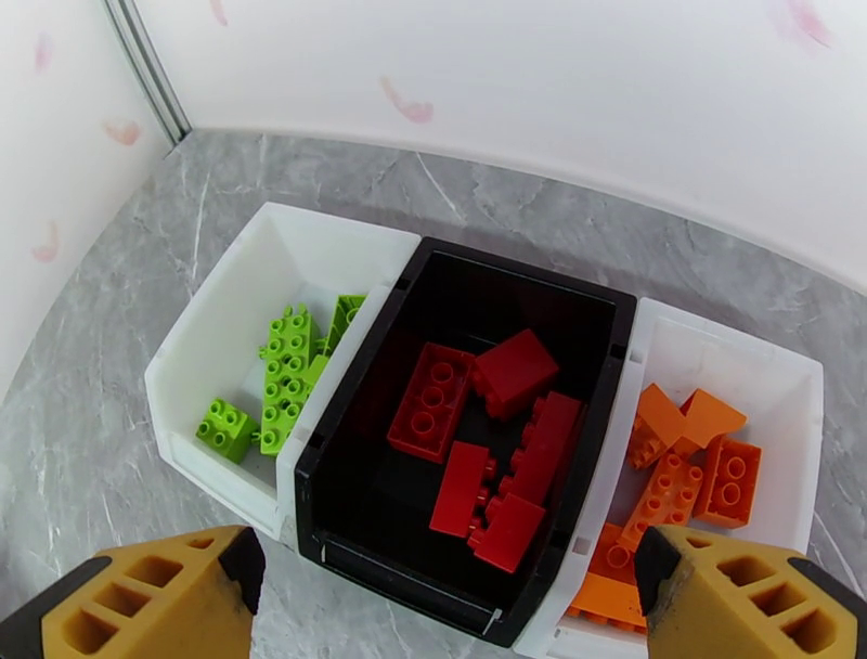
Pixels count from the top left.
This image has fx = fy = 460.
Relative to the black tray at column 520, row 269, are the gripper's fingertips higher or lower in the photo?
lower

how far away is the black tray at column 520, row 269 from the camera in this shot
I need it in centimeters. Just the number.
23.0

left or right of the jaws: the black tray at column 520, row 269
right

